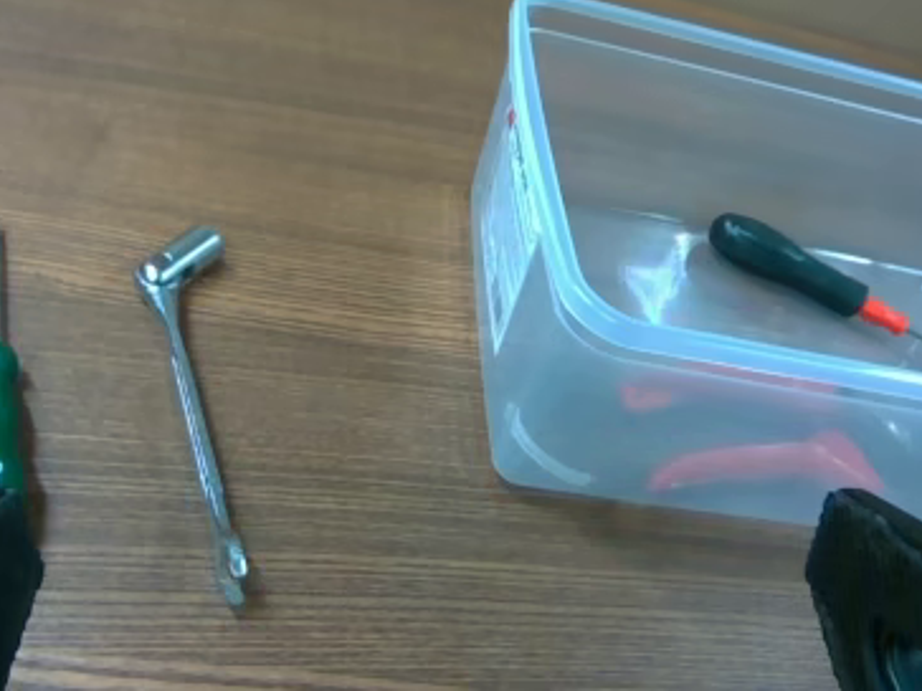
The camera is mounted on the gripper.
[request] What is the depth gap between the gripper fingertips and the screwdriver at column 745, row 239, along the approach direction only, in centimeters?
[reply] That'd be 28 centimeters.
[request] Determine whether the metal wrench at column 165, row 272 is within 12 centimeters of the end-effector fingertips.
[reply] no
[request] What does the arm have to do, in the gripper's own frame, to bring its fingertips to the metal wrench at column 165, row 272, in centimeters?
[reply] Move the gripper 9 centimeters left, 7 centimeters down and 19 centimeters forward.
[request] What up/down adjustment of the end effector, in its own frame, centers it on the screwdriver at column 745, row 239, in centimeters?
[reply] For the arm to point straight at the screwdriver at column 745, row 239, its up/down shift in the gripper's frame is 10 centimeters down.
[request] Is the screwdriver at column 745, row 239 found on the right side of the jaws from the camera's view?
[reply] yes
